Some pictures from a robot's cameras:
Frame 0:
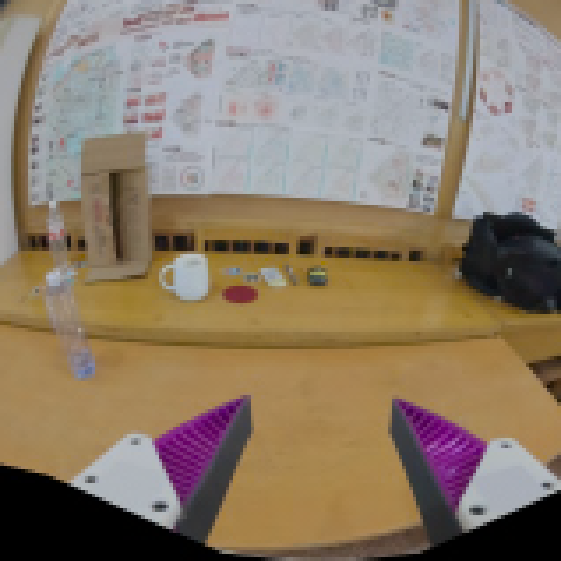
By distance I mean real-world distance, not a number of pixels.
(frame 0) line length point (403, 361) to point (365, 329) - 0.12 meters
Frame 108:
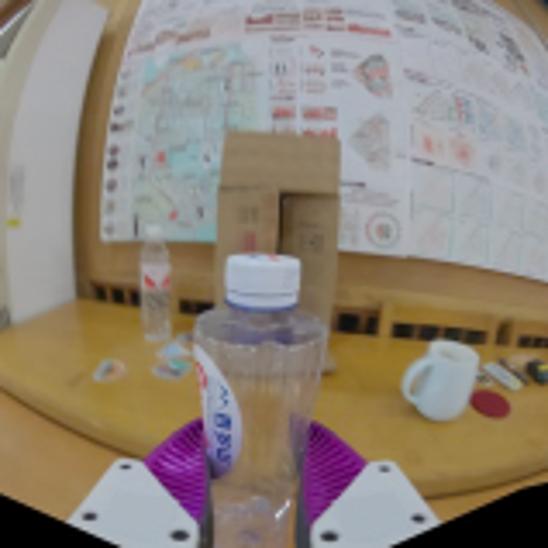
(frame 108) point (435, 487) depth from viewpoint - 0.25 meters
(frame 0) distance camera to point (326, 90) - 0.86 meters
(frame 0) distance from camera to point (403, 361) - 0.67 meters
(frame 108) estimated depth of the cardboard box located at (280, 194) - 0.55 meters
